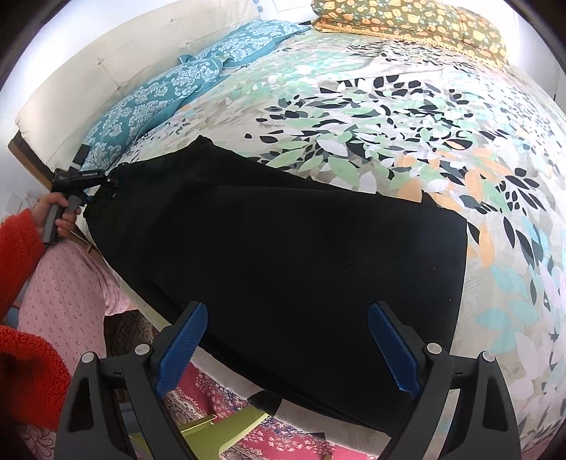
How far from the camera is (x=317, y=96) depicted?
359 millimetres

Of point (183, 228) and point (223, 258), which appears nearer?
point (223, 258)

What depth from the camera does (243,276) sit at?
0.584ft

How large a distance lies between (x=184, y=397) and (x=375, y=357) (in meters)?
0.77

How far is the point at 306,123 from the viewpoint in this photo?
0.31 meters

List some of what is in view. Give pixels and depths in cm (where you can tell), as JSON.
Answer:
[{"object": "orange-print pillow", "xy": [417, 25]}, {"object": "red carpet", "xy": [276, 431]}, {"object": "white headboard", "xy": [106, 63]}, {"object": "black pants", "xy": [276, 244], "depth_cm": 18.3}, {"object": "floral sheet", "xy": [406, 117], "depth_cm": 26.2}]

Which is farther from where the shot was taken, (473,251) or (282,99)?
(282,99)

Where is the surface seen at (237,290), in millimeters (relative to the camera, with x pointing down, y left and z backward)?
(39, 39, -174)

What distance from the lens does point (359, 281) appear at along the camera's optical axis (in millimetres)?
148

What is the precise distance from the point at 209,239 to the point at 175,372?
0.15 metres

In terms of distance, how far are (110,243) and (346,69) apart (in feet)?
2.09

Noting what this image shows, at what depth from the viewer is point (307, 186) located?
212mm

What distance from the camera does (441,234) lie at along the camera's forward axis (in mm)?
142

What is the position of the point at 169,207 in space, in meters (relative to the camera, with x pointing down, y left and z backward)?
(-0.047, 0.155, -0.259)

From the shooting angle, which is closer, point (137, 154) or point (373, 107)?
point (373, 107)

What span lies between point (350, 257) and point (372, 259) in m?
0.02

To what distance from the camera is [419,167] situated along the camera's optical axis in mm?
204

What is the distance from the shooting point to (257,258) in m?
0.18
